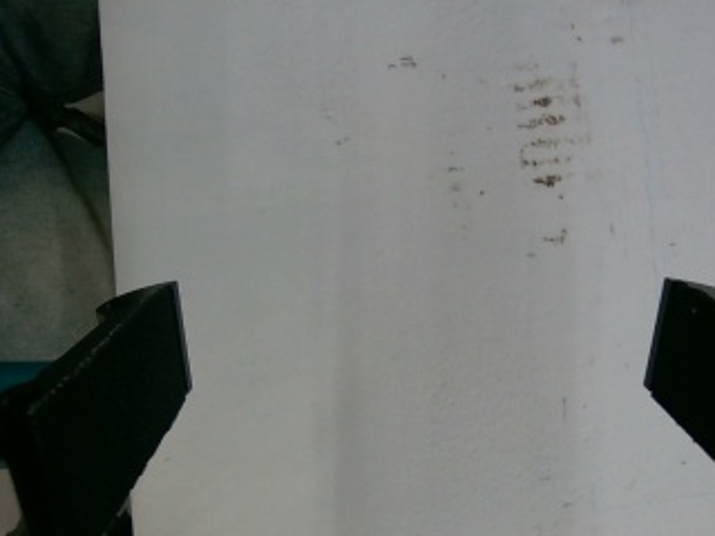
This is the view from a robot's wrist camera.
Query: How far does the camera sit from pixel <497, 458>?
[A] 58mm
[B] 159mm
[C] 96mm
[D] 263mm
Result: D
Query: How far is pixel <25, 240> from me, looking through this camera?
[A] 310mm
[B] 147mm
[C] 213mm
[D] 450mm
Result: A
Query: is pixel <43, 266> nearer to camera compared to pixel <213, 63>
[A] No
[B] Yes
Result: A
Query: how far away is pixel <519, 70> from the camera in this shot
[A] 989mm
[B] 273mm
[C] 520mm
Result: B
